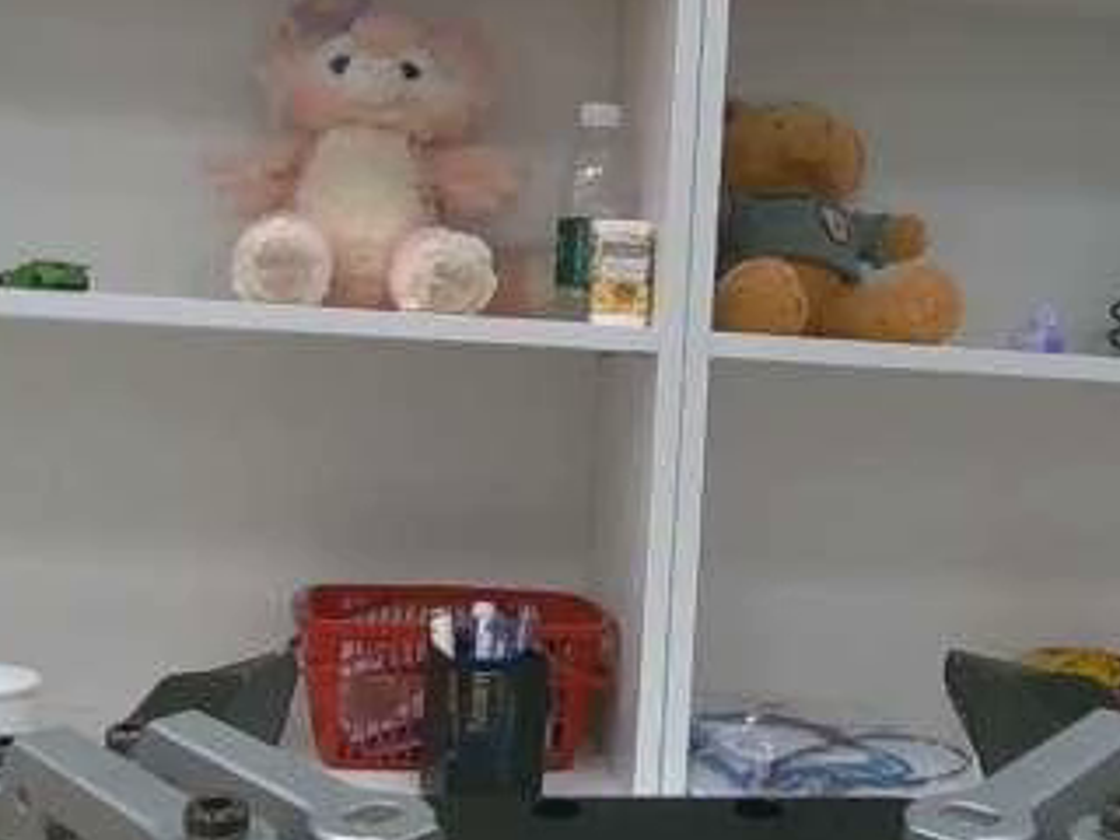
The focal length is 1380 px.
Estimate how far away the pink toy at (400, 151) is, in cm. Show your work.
Physical size ≈ 19.2 cm
Opposite edges: (266, 144), (510, 158)
Size in the image = √((510 - 266)² + (158 - 144)²) = 244 px
Depth = focal length × physical size / size in the image = 1380 × 19.2 / 244 = 108.6 cm
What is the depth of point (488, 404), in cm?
121.4
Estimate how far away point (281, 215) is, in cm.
97.4
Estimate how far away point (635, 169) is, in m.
1.107
